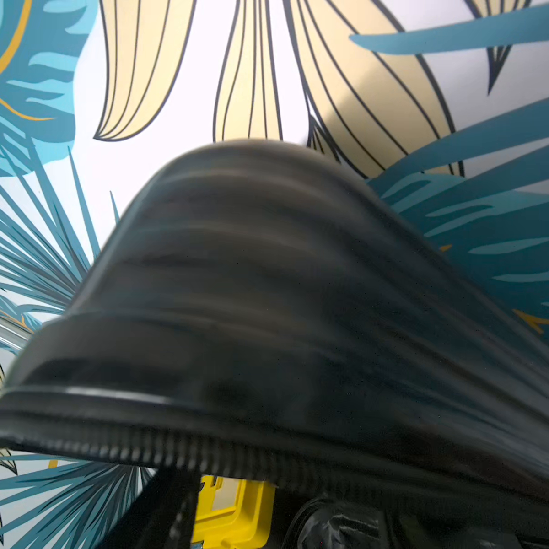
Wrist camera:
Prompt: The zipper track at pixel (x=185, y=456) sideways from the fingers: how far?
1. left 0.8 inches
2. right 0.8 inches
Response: 1

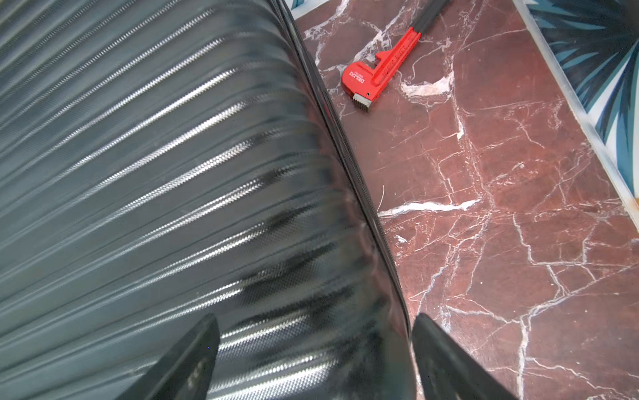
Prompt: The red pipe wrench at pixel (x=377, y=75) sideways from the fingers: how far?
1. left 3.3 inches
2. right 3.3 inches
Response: 2

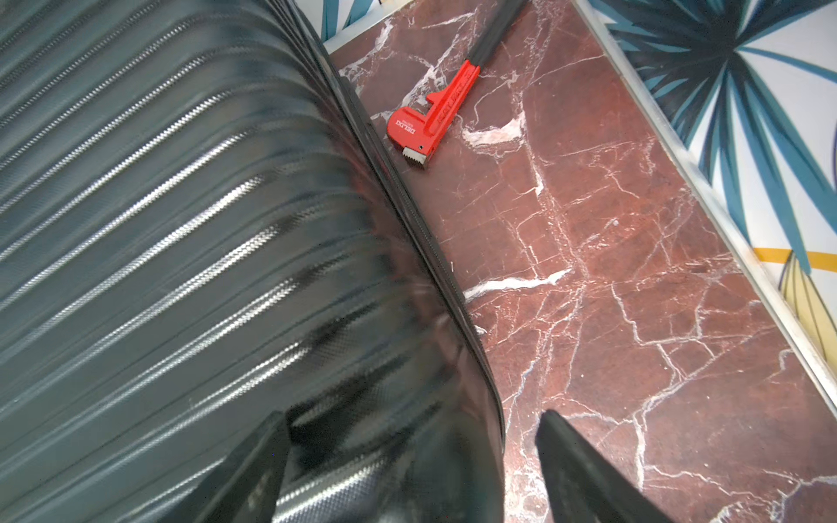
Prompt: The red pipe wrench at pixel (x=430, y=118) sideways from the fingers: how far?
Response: right 0.7 inches

